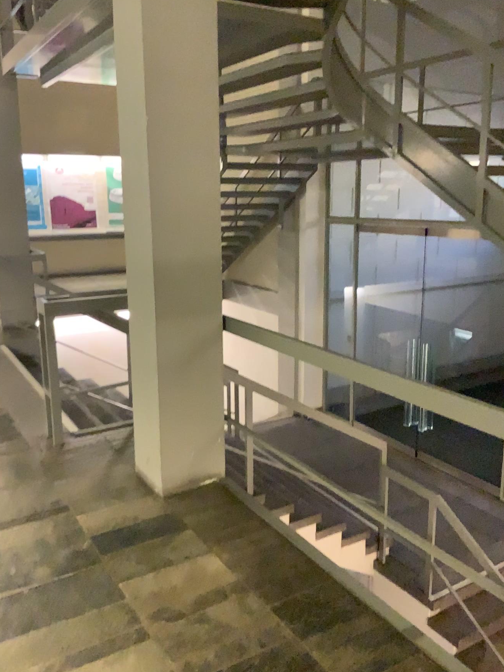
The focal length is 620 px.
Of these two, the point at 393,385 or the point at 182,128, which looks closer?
the point at 393,385

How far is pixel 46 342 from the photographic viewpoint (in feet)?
12.5

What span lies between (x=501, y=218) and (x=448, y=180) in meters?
0.51

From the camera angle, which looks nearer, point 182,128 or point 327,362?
point 327,362

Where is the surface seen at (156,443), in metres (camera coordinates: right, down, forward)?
(-0.48, 0.55, 3.14)

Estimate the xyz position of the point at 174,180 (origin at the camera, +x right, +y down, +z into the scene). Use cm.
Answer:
(-37, -74, 290)

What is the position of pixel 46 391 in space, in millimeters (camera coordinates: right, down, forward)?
(-1300, 352, 3915)

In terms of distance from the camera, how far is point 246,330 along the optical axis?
118 inches

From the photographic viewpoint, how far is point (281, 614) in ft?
7.46

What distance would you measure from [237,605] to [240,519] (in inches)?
24.4

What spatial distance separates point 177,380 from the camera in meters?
3.10

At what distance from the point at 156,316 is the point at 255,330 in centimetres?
49

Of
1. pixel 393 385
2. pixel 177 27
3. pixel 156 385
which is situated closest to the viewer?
pixel 393 385

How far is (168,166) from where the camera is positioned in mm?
2884

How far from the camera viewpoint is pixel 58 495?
3149 mm

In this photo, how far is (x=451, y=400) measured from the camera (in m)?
1.94

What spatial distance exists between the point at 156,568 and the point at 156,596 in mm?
184

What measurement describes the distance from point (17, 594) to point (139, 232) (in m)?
1.66

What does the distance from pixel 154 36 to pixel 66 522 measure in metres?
2.26

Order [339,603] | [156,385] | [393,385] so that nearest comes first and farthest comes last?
[393,385] < [339,603] < [156,385]

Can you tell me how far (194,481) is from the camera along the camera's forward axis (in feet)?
10.7

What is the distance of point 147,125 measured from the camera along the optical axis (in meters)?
2.85
